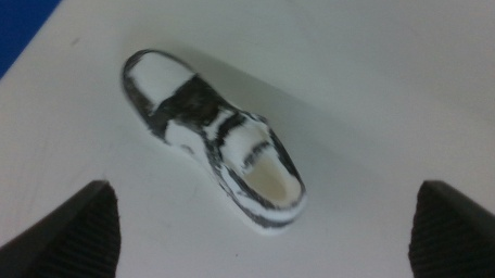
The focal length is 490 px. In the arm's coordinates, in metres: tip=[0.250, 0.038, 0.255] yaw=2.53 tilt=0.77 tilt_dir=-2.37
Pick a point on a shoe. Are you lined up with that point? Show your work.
Shoe: pixel (212, 137)
Going straight down, the gripper lands at: (192, 260)
Gap right in the picture ~ 0.005 m
Gap up in the picture ~ 0.073 m
Picture right, in the arm's axes = (cos(yaw), sin(yaw)) = (cos(2.53), sin(2.53)) = (-0.819, 0.574)
Picture up, in the arm's axes = (-sin(yaw), cos(yaw)) = (-0.574, -0.819)
Move = gap right * picture right + gap up * picture up = 0.005 * (-0.819, 0.574) + 0.073 * (-0.574, -0.819) = (-0.046, -0.057) m
Target = tip + move = (0.250, 0.038) + (-0.046, -0.057) = (0.204, -0.019) m
Distance to move = sqrt((-0.046)**2 + (-0.057)**2) = 0.073 m
Lined up (within 0.02 m)? 0.073 >= 0.02, so no
